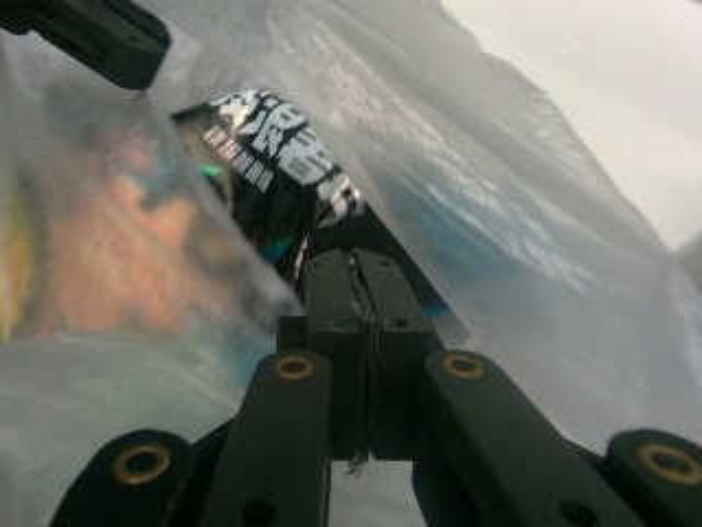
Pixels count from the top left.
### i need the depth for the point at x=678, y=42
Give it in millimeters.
277 millimeters

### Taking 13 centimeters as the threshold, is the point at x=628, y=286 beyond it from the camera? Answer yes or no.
yes

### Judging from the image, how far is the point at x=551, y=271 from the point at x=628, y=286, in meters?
0.029 meters

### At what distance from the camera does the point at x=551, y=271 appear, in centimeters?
20.3 centimeters

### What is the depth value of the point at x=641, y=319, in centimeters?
19.8 centimeters

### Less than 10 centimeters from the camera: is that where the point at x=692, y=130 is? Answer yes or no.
no

